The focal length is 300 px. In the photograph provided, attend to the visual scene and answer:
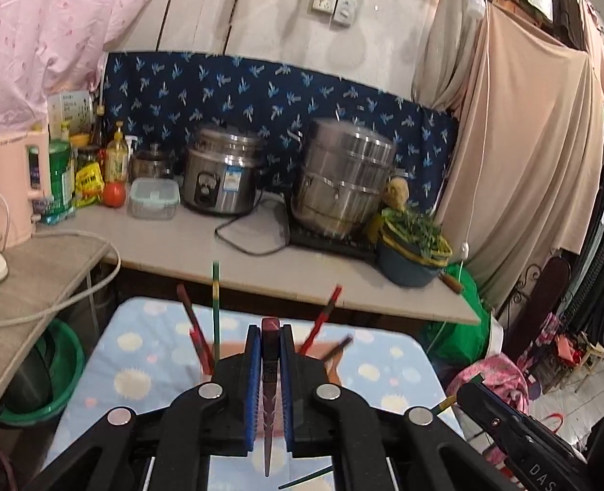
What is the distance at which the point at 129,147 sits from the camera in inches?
37.29

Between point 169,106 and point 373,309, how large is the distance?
1009 mm

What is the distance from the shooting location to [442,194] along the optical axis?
112.2cm

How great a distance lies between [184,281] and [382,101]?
96.1 centimetres

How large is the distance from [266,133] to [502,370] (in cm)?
132.0

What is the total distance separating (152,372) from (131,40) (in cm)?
126.4

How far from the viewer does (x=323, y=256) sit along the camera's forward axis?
86.9 cm

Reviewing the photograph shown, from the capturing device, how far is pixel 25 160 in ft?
1.334

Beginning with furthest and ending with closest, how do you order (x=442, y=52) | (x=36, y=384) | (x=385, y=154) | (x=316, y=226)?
(x=442, y=52)
(x=316, y=226)
(x=385, y=154)
(x=36, y=384)

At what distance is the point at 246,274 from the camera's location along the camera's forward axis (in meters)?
0.678

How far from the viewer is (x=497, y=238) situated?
1.172 m

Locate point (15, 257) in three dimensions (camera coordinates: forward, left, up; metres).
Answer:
(0.406, 0.595, -0.019)

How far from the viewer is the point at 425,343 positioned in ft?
3.319

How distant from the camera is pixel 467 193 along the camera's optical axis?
1.063 metres

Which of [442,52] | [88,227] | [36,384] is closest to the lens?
[36,384]

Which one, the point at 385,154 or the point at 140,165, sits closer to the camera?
the point at 385,154

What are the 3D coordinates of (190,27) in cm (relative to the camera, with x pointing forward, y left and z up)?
(90.8, 42.0, 89.4)

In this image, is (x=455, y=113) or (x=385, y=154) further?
(x=455, y=113)

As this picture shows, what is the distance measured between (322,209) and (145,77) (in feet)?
2.783

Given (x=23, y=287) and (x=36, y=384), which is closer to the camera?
(x=23, y=287)

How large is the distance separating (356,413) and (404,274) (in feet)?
2.645

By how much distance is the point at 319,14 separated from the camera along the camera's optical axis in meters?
0.953

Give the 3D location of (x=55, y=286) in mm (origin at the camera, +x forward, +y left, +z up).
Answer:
(397, 439, -72)
